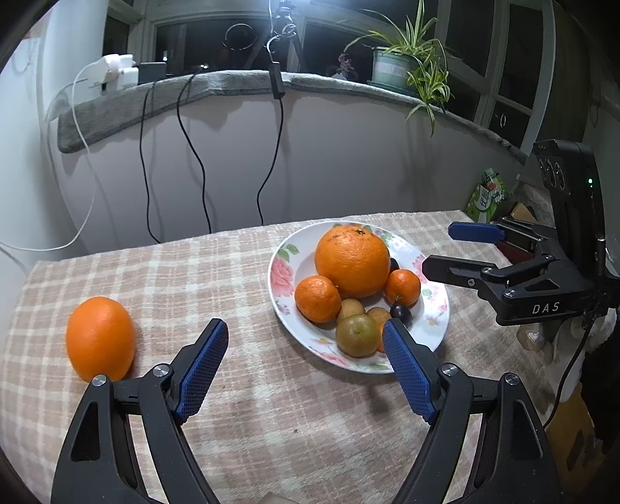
Please determine how far apart the surface at column 158, row 308 and the surface at column 451, row 221 are. In millimetres, please. No need to be exact. Answer: ~488 millimeters.
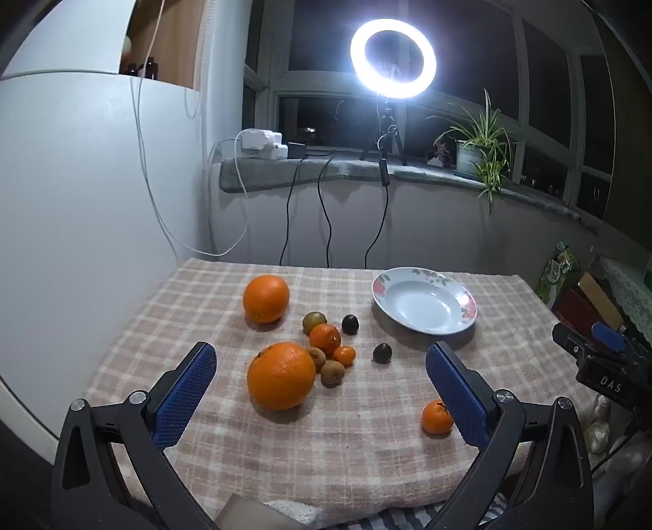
Please determine how far apart the surface at column 285, row 108 and the surface at column 435, row 309 are. In millimetres, please. No need to be exact. Answer: ~1299 millimeters.
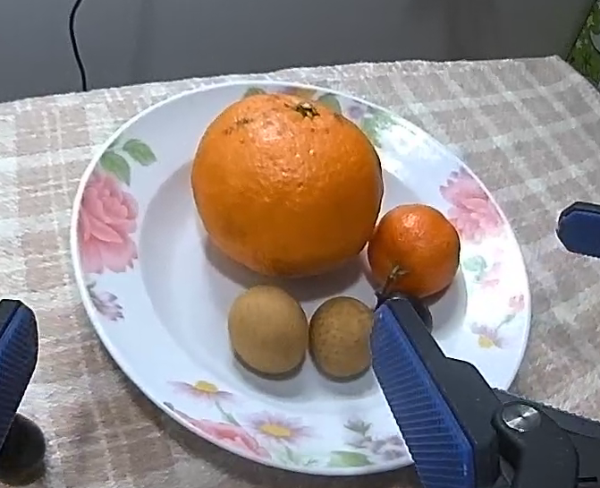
Please determine how far apart the surface at column 424, row 78 and the surface at column 561, row 200 are. In millimetres, please. No need to be exact. Answer: ~127 millimeters.
